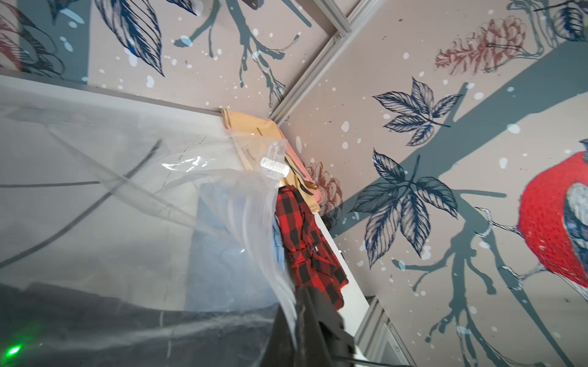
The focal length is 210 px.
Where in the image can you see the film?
(127, 191)

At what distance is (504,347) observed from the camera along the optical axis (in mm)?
525

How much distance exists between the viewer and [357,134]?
0.708 m

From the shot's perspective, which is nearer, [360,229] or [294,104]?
[360,229]

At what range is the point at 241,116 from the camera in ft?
2.325

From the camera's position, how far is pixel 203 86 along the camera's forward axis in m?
0.622

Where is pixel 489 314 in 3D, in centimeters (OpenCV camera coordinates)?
(51.6, 33.2, 53.9)

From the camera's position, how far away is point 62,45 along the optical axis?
38.8cm

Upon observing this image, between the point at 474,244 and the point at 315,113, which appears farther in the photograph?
the point at 315,113

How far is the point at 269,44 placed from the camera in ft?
2.096

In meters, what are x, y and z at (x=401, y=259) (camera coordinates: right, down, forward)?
(0.348, 0.241, 0.659)

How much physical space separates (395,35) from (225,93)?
0.553m

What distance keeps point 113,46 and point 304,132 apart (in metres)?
0.590

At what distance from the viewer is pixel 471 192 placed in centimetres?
54.2

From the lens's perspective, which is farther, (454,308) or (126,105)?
(454,308)

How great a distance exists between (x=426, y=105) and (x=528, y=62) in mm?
202

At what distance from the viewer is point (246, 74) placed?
0.682 metres

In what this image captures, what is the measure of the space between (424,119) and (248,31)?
0.550 metres
